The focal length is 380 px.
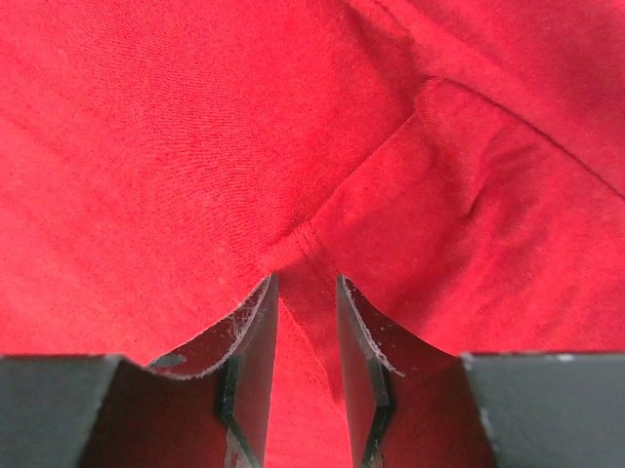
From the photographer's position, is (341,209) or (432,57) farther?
(341,209)

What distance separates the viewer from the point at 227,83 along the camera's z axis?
5.13 inches

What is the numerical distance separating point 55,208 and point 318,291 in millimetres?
112

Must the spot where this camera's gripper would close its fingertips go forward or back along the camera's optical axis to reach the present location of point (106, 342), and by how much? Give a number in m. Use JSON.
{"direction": "forward", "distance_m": 0.028}

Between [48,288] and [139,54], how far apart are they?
0.109m

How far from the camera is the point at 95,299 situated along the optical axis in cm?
16.8

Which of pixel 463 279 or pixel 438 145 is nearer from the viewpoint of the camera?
pixel 438 145

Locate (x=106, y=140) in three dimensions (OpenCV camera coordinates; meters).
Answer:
(-0.075, -0.035, 0.140)

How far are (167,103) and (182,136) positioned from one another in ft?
0.040

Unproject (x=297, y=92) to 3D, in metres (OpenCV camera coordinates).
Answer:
(-0.005, -0.049, 0.130)

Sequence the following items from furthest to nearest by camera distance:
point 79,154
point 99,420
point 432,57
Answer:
point 79,154 → point 432,57 → point 99,420

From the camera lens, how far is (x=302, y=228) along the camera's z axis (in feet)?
0.494

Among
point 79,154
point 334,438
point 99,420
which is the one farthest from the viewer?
point 334,438

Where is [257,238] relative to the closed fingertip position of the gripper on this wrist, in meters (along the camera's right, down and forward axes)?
(-0.019, -0.019, 0.004)

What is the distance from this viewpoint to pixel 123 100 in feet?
0.440

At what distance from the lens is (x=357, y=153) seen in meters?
0.138

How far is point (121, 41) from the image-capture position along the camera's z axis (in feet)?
0.415

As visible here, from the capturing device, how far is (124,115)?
5.36 inches

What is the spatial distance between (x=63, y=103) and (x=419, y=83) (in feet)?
0.409

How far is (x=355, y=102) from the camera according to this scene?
0.131 metres

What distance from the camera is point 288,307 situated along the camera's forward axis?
16.5 centimetres

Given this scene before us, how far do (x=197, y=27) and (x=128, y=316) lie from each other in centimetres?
12.3

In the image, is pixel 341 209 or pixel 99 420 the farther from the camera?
pixel 341 209

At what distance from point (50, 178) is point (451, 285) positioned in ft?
0.541

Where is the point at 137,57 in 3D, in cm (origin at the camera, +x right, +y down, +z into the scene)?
(-5.9, -6.0, 12.8)

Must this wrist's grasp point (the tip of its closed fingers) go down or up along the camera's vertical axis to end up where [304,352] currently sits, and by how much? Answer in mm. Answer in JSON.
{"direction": "down", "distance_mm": 33}

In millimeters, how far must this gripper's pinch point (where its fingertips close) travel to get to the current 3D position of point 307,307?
18
